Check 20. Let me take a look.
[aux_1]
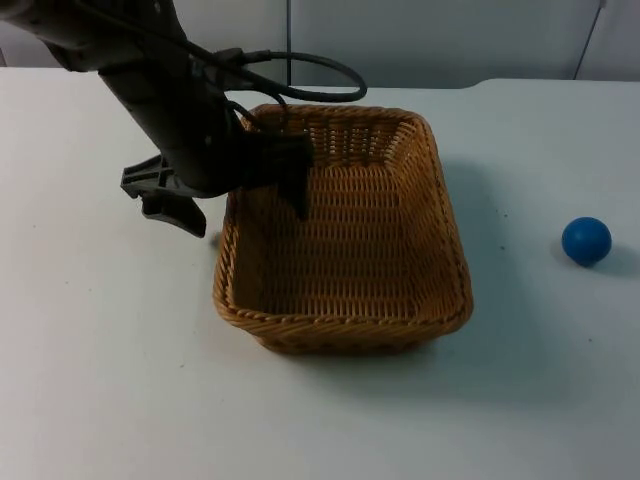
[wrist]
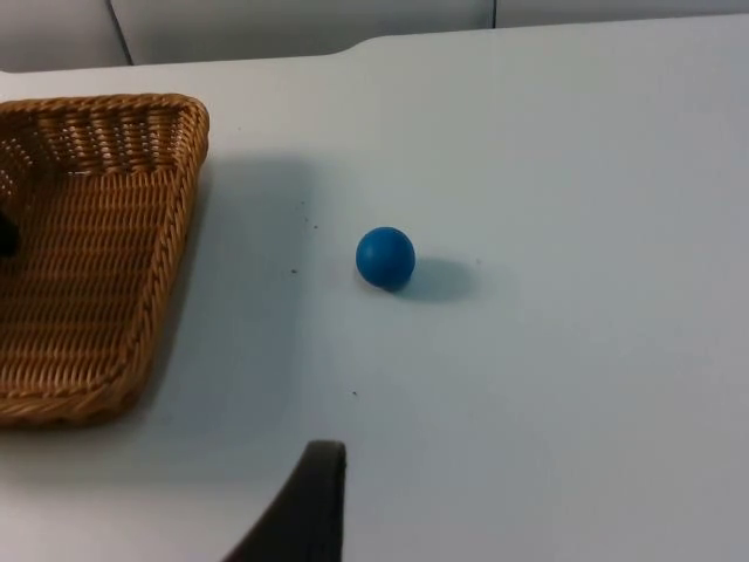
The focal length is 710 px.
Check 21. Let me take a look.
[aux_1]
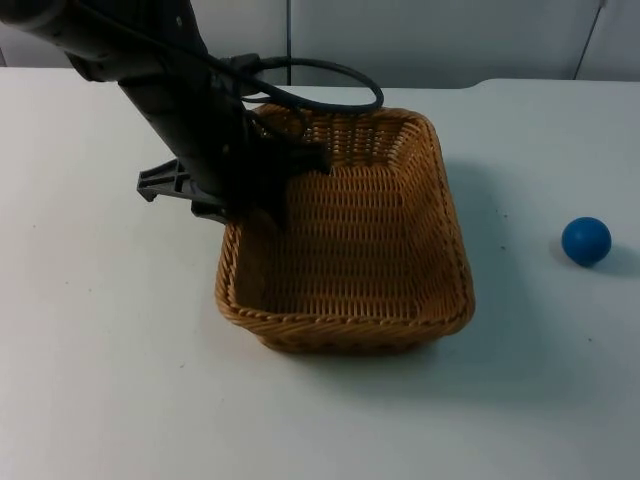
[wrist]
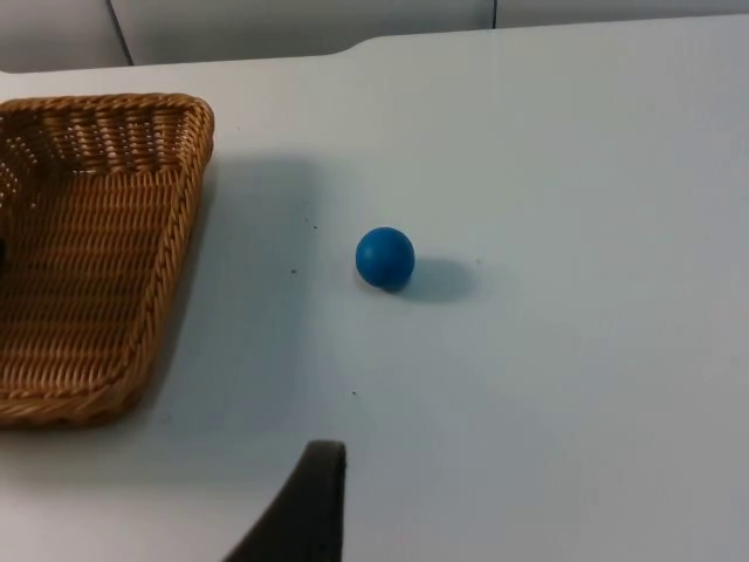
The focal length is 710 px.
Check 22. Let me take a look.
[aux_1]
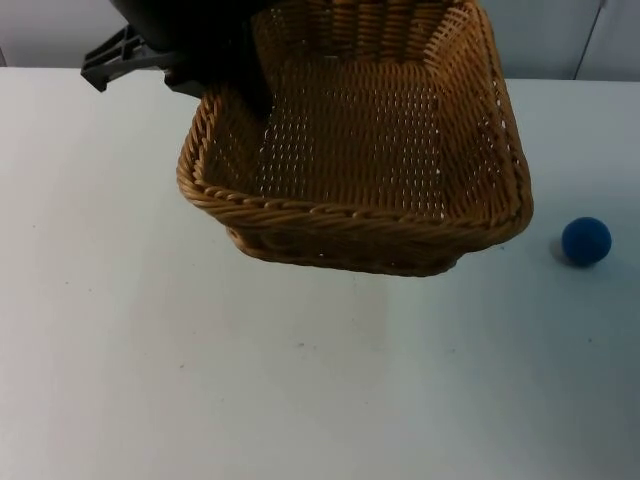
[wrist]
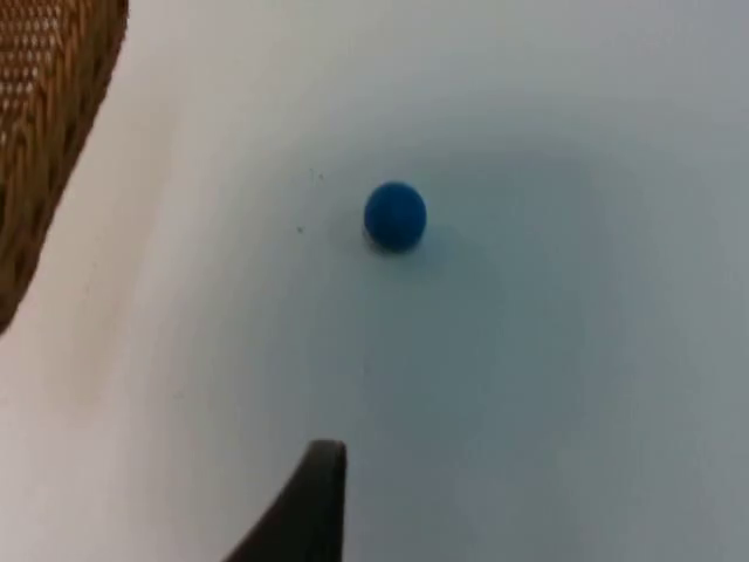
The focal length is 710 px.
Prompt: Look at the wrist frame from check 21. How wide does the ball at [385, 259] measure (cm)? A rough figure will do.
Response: 4

